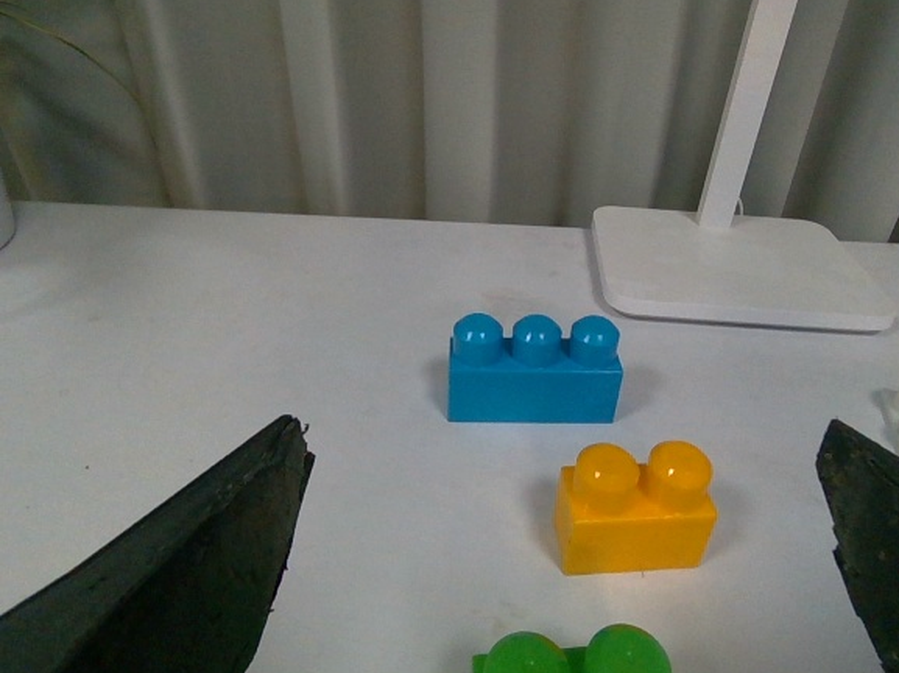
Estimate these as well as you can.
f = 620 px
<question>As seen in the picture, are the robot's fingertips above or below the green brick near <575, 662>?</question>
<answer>The robot's fingertips appear above the green brick near <575, 662> in the picture.</answer>
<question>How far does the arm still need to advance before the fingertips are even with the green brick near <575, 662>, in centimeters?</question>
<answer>Around 4.1 cm to go.</answer>
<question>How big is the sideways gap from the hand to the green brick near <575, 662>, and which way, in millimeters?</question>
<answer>Roughly 15 mm to the right.</answer>
